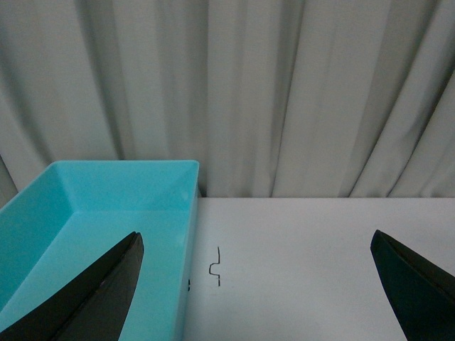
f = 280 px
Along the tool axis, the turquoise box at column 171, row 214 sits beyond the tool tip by 13 in.
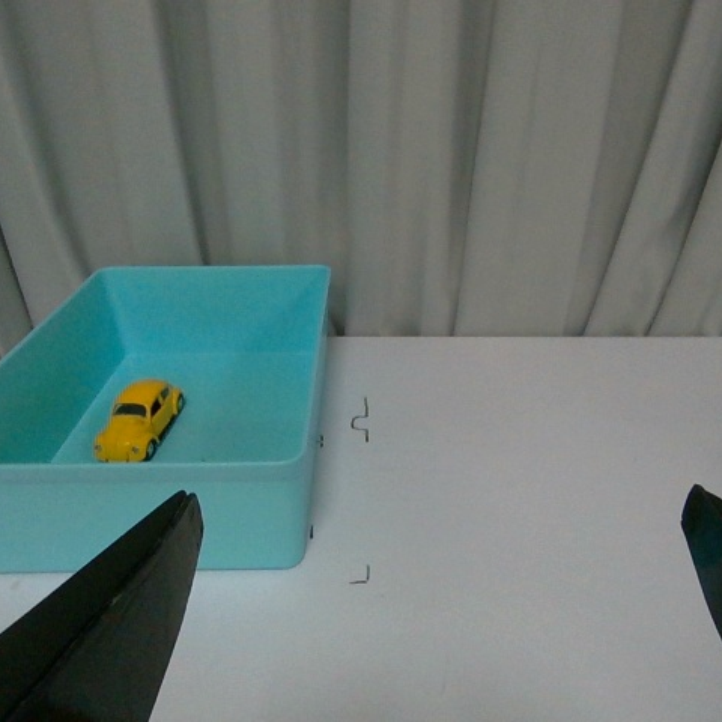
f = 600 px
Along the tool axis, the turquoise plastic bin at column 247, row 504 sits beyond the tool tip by 8 in.
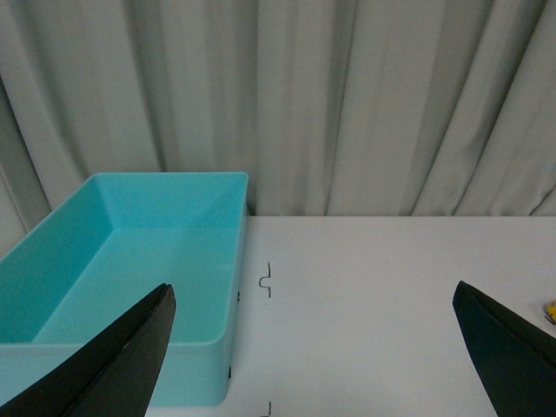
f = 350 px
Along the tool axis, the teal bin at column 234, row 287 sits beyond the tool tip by 8 in.
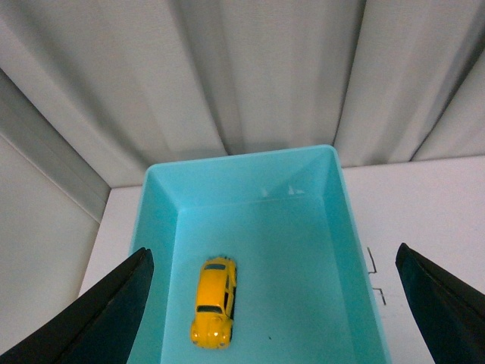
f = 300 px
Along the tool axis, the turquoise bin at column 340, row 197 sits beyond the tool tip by 8 in.
